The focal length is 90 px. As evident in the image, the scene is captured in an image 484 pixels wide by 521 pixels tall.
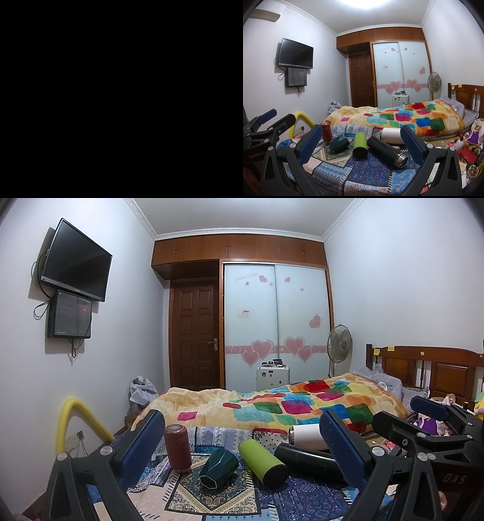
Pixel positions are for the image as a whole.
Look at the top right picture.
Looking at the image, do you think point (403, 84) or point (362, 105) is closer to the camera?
point (403, 84)

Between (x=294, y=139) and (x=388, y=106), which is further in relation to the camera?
(x=388, y=106)

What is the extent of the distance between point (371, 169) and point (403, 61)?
2.306 meters

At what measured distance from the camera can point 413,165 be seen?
0.812 ft

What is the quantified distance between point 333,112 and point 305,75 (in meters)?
0.876

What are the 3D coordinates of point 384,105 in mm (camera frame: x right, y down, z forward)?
(598, 138, 2296)

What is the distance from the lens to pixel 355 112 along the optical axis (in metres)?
1.066

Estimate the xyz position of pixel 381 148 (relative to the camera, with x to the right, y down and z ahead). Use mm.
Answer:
(82, 192, 332)

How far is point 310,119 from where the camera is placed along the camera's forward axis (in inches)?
59.27

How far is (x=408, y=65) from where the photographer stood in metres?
1.947

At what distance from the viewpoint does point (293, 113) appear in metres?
1.149

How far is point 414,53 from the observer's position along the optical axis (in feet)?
6.051

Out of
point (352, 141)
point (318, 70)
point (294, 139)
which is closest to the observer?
point (352, 141)

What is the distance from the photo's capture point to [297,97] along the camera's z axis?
1.250 m

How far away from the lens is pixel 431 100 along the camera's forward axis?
5.379 feet

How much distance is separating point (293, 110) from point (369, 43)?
2.302 metres

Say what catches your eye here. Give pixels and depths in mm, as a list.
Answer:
- lime green tumbler (360, 144): 358 mm
- black flask (386, 149): 311 mm
- red bottle (326, 133): 460 mm
- white bottle (392, 135): 409 mm
- small table (371, 173): 250 mm

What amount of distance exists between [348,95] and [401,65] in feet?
6.416
